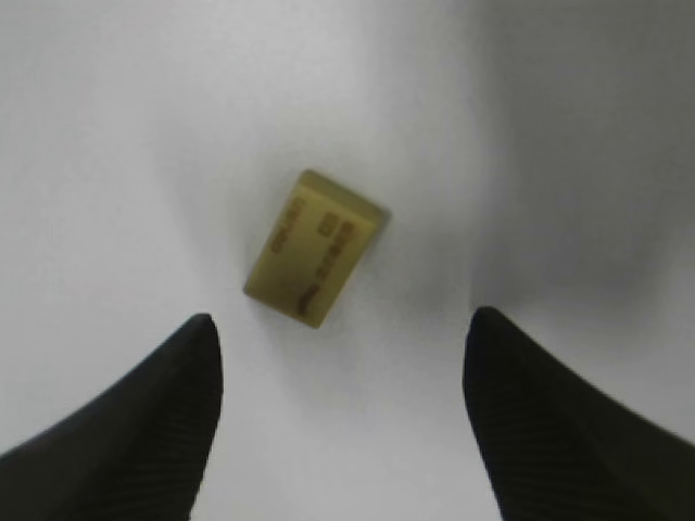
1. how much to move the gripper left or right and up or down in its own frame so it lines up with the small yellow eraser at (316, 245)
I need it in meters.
left by 0.006 / up by 0.024
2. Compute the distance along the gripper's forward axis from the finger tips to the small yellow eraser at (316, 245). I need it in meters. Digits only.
0.007
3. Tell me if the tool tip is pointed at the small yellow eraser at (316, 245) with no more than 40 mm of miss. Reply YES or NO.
YES.
